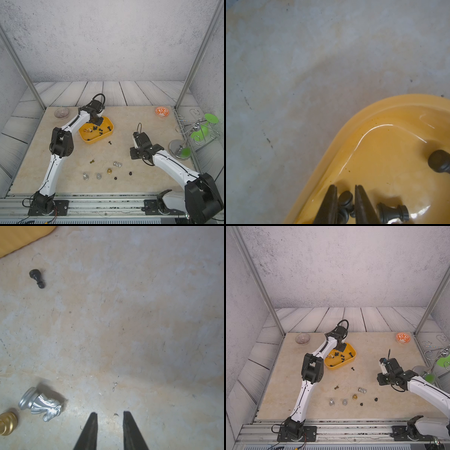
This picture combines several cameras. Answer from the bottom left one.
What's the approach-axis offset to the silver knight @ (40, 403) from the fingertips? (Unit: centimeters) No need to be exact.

roughly 5 centimeters

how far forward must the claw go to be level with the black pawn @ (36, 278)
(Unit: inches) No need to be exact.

roughly 6 inches

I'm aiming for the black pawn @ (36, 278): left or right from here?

left

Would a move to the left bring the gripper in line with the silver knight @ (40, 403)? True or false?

true

